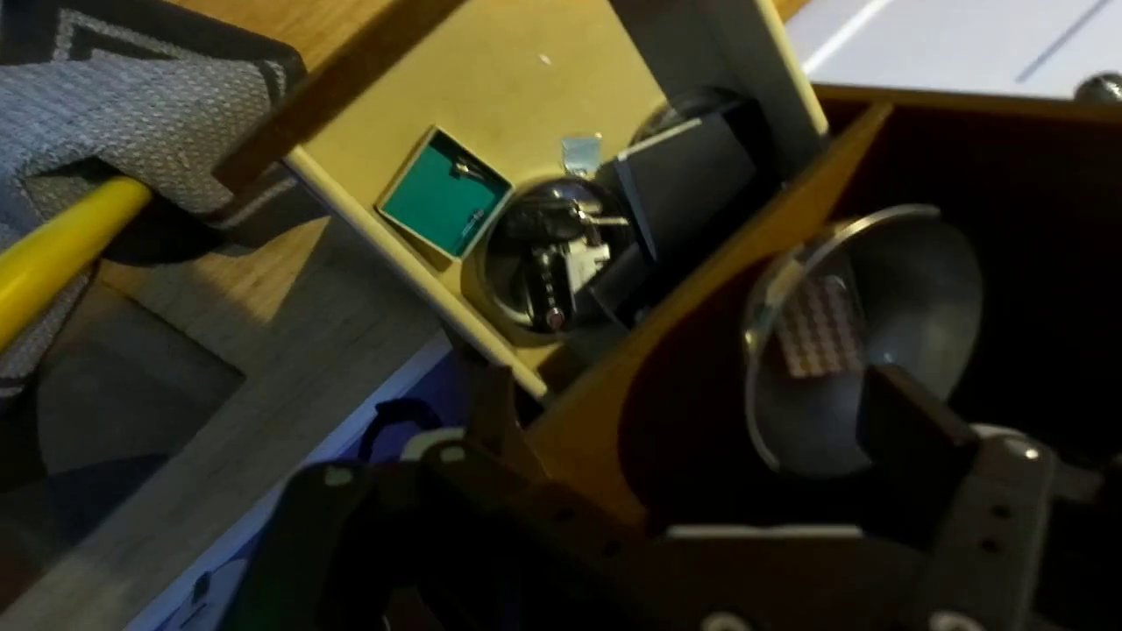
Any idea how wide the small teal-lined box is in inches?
around 2.8 in
